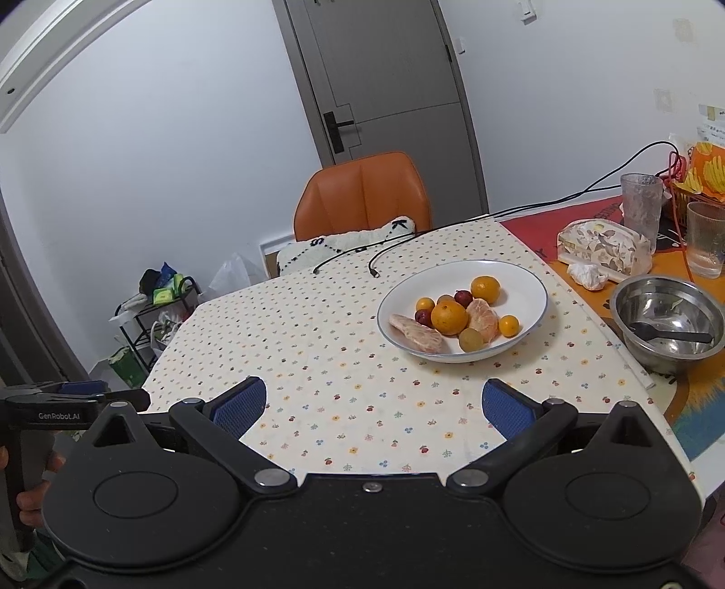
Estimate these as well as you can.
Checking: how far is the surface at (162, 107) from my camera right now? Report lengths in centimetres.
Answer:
145.4 cm
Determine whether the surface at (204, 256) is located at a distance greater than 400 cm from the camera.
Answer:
nope
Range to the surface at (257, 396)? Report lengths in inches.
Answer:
4.6 in
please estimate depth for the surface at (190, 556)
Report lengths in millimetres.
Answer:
33 mm
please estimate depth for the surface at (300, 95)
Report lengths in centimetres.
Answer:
154.4 cm
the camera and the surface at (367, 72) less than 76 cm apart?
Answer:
nope
